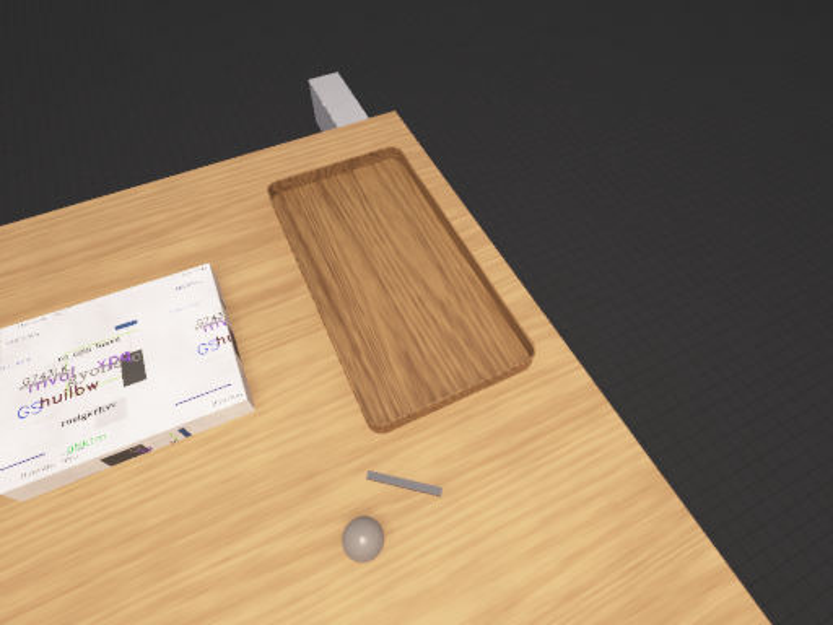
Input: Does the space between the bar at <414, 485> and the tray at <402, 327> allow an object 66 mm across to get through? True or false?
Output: false
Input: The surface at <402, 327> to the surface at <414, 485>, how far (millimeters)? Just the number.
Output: 188
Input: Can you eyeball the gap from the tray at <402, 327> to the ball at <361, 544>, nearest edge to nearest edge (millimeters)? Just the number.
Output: 87
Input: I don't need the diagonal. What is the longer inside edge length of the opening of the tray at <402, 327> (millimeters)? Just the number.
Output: 394
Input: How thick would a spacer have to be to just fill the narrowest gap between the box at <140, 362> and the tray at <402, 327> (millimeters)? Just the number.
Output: 101
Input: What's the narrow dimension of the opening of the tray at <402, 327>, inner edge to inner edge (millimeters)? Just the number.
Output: 203
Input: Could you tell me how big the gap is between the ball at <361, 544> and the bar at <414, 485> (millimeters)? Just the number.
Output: 39
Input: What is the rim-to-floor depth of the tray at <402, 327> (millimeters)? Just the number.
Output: 22
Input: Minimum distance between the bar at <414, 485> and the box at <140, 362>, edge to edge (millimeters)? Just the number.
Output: 144
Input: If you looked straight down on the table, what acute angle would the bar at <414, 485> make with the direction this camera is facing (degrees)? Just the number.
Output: 78
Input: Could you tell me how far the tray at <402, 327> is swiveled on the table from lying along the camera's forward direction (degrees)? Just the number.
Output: 26
